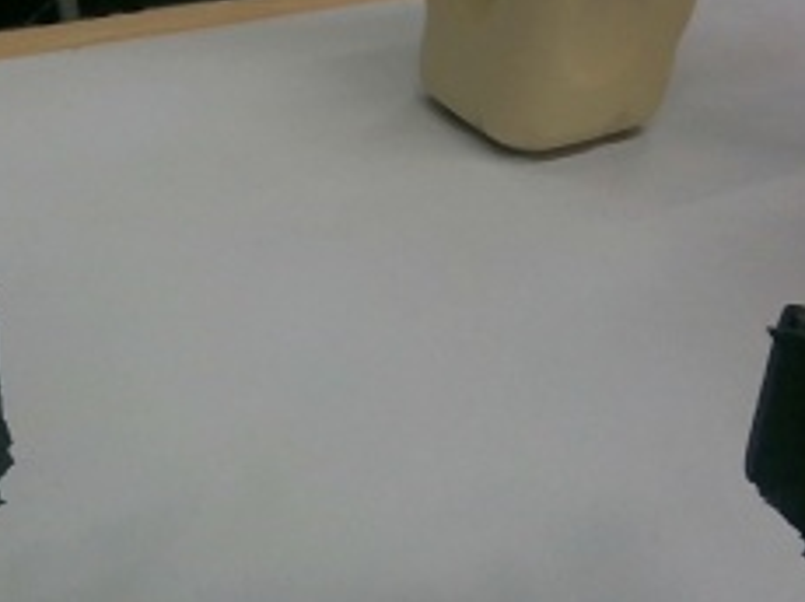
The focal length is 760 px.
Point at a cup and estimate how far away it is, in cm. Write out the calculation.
Location: (568, 1)
Endpoints: (428, 17), (691, 17)
Span in the image = 691 - 428 = 263 px
Actual span ≈ 9.7 cm
Depth = focal length · actual span / span in the image = 760 · 9.7 / 263 = 28.0 cm
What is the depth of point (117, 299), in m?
0.234
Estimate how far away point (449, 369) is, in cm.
21.0
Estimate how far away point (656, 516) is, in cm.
17.4
